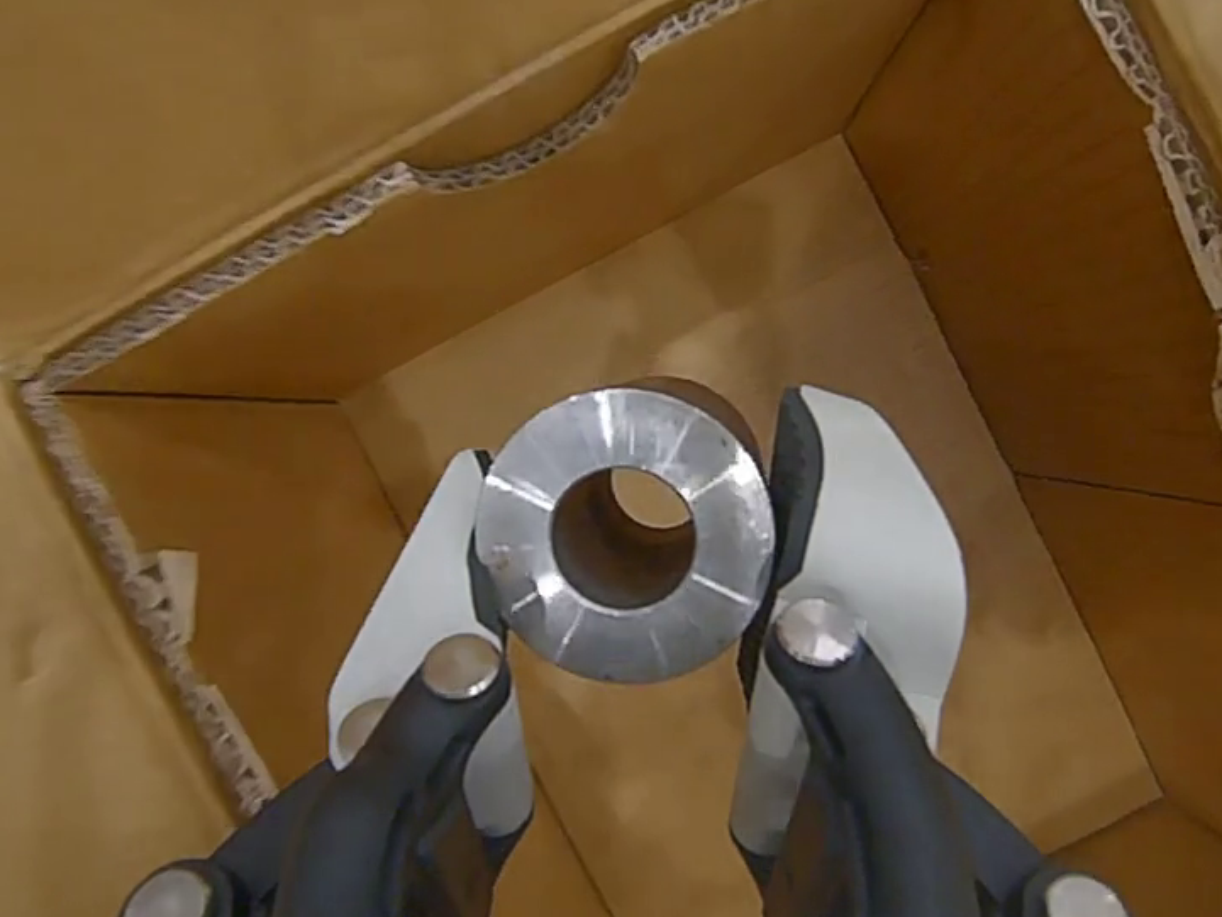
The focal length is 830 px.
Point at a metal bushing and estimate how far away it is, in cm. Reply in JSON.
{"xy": [539, 594], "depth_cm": 10.3}
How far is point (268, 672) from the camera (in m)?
0.190
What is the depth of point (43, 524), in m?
0.159
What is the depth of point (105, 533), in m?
0.166
